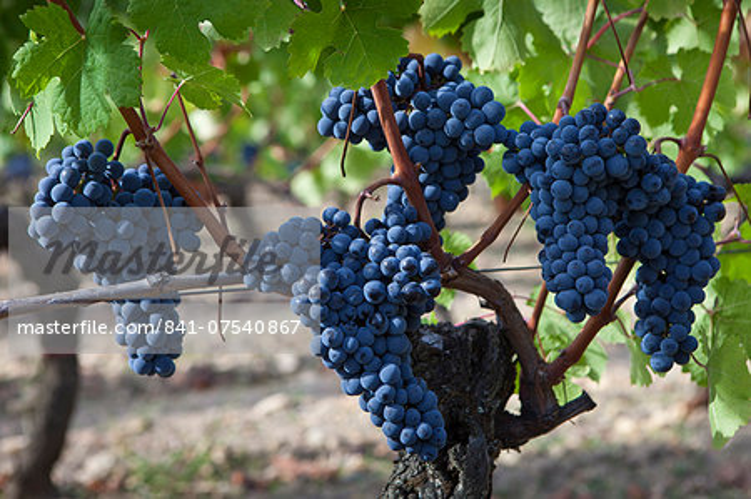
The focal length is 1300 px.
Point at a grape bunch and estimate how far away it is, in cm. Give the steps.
Position in the image: (630, 207)
Opposite edges: (549, 124), (696, 344)
Span in pixels = √((696 − 549)² + (344 − 124)²) = 265 px
Actual span ≈ 21.0 cm
Distance from the camera = focal length × actual span / span in pixels = 1300 × 21.0 / 265 = 103.0 cm
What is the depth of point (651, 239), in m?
1.06
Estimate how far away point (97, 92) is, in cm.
101.4
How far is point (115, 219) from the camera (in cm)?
105.5
